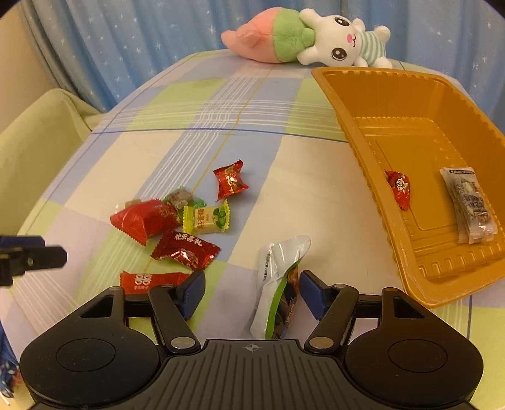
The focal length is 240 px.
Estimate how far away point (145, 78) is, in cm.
79.9
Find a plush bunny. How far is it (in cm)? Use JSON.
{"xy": [342, 43], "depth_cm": 32.1}
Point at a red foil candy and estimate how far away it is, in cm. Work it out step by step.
Pixel: (188, 249)
Edges: (182, 264), (190, 234)
Size in pixels = √((190 - 182)² + (264 - 234)²) = 31 px
True size ≈ 2.6 cm
Depth = focal length · true size / size in pixels = 240 · 2.6 / 31 = 20.1 cm
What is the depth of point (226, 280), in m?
0.183
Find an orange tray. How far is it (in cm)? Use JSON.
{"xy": [412, 124], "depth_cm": 24.9}
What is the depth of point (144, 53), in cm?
68.5
